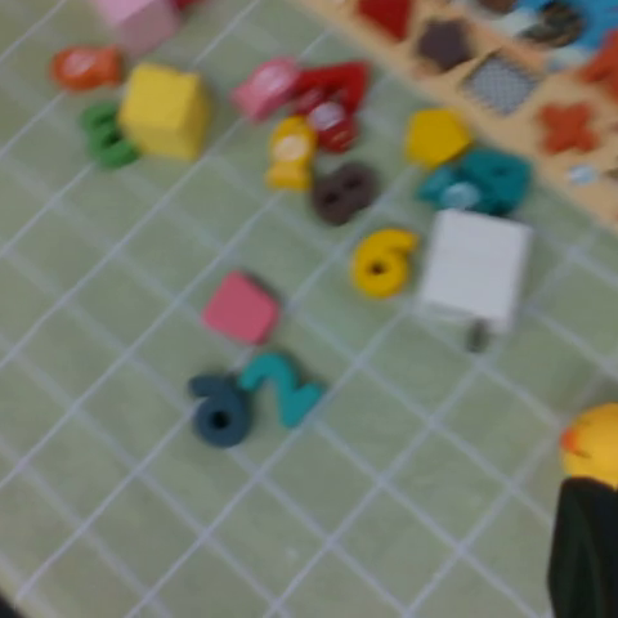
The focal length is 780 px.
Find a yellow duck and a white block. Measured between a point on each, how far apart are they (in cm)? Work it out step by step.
Yellow duck: at (614, 443), depth ≈ 37.0 cm
White block: at (477, 256), depth ≈ 41.4 cm
Gap across the image ≈ 10.7 cm
Depth gap = 41.4 - 37.0 = 4.4 cm
Total distance = sqrt(gap across the image^2 + depth gap^2) = sqrt(10.7^2 + 4.4^2) = 11.6 cm
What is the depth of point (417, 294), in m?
0.430
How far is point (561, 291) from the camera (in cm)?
42.7
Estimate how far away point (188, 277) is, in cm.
44.3
